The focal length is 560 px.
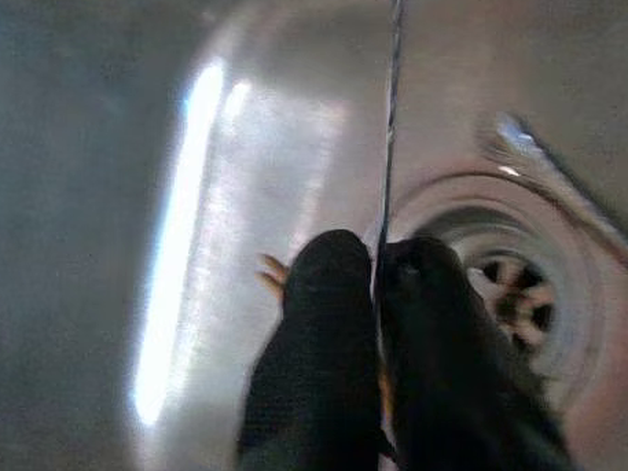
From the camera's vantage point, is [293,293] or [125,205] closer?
[293,293]

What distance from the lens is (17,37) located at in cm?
25.0

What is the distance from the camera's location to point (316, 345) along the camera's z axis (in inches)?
2.64

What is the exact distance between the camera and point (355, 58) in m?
0.260

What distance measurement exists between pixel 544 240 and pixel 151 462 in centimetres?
22.3

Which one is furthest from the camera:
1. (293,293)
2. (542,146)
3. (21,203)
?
(21,203)

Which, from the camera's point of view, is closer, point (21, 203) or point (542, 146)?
point (542, 146)

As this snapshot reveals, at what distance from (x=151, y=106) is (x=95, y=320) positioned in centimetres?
11.8

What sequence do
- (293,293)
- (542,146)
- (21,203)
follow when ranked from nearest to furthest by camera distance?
1. (293,293)
2. (542,146)
3. (21,203)

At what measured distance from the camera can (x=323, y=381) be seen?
0.063m

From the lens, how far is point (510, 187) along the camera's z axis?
0.218 metres

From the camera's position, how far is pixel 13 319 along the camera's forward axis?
10.79 inches

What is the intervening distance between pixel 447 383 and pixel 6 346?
0.269 metres

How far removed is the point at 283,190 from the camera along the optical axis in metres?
0.283

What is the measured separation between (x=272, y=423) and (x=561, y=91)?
0.190 m

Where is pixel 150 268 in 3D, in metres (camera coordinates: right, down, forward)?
(-0.090, 0.018, 0.312)

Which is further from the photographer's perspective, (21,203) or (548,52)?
(21,203)

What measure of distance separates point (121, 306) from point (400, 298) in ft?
0.863

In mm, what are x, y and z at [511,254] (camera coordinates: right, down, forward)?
(78, 8, 220)

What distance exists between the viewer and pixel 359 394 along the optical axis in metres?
0.063

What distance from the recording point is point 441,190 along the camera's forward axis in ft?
0.761

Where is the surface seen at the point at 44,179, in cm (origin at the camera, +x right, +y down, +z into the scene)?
(-13.1, -2.7, 27.2)
